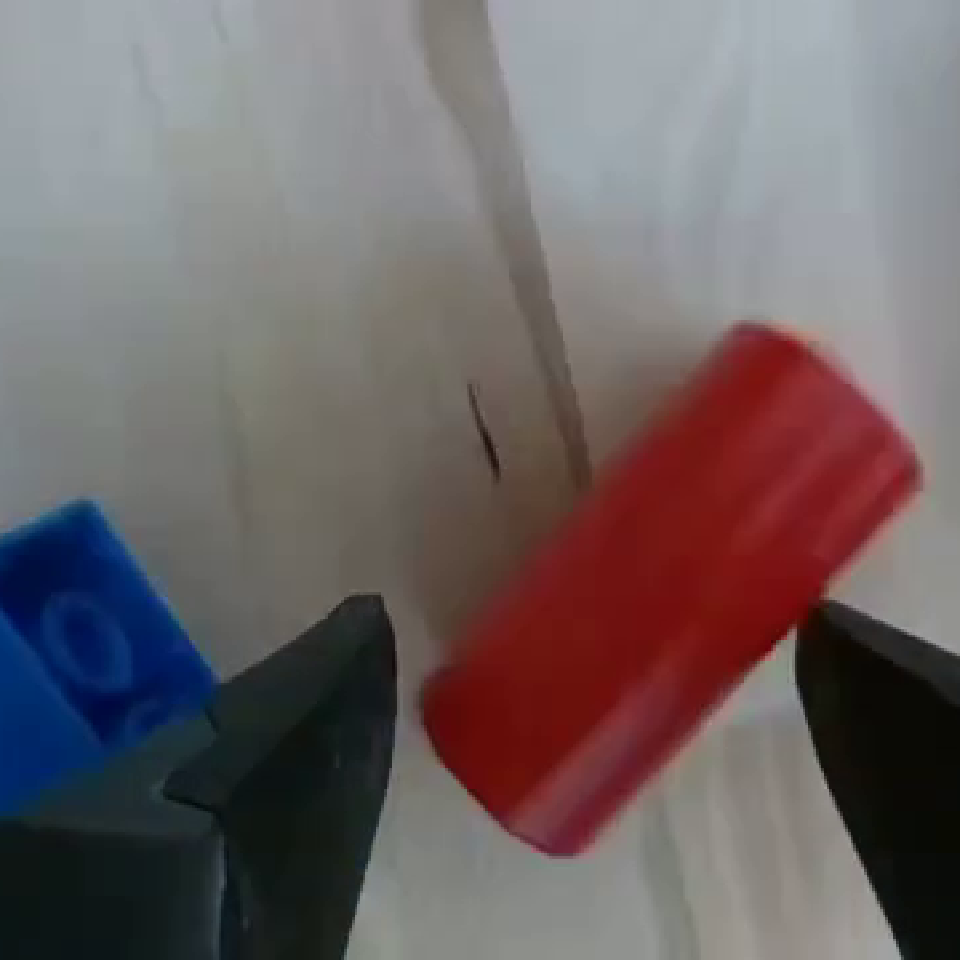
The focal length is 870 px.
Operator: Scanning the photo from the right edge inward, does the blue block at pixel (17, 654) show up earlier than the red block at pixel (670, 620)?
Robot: no
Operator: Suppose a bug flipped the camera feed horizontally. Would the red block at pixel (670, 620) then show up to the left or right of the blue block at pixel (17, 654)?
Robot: left
